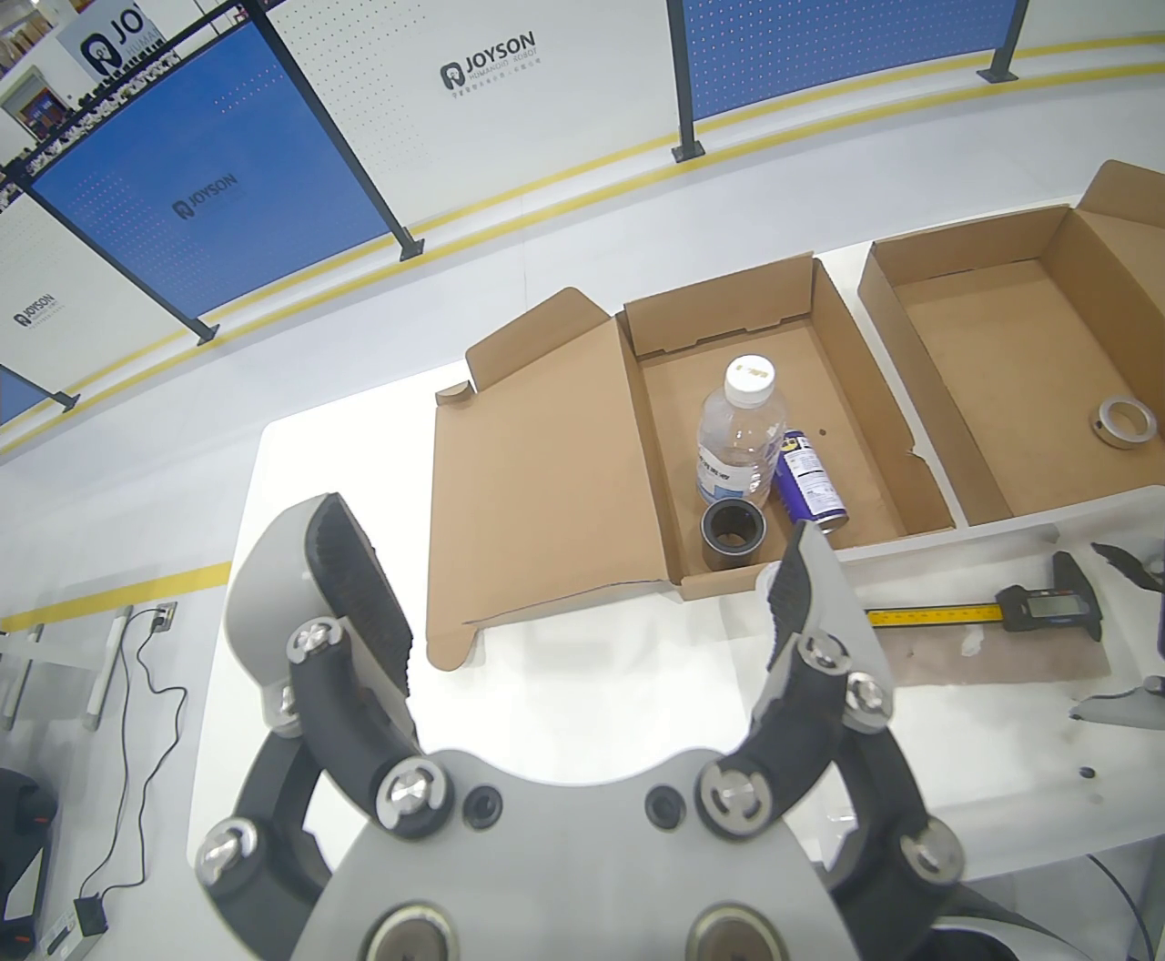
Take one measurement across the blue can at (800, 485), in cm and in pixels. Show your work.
Real size ≈ 4.3 cm
Edge pixels: (780, 497), (825, 472)
Size in the image = sqrt((825 - 780)^2 + (497 - 472)^2) = 51 px
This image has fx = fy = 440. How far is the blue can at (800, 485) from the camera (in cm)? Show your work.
Distance = focal length * real size / size in the image = 440 * 4.3 / 51 = 37.1 cm
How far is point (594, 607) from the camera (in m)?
0.43
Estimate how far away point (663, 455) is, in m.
0.47
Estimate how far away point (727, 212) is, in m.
1.78
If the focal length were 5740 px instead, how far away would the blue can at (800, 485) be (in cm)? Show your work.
Distance = focal length * real size / size in the image = 5740 * 4.3 / 51 = 484.0 cm
